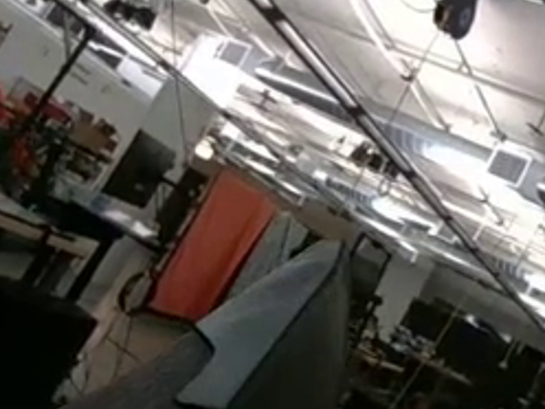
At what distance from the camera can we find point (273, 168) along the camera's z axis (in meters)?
6.048

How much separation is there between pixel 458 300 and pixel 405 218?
798 mm

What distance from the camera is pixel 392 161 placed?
18.995 feet

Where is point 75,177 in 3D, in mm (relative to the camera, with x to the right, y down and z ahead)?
(-1089, -168, 4387)

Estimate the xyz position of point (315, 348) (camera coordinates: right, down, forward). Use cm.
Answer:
(0.5, 1.6, 8.1)

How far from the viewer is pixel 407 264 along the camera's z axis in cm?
594.9

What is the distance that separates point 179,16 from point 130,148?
1656mm

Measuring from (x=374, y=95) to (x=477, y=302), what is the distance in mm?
1901

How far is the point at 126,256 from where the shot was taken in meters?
4.616

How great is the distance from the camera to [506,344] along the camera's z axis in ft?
17.932

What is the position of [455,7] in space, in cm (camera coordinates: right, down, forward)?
(100.3, -108.5, 376.4)

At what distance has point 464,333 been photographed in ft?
18.449

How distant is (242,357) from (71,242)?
393.9cm

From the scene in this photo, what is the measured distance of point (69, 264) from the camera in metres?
4.006

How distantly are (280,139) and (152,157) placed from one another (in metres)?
1.673

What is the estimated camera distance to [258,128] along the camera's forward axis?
6.033m

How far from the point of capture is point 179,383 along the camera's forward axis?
6.8cm
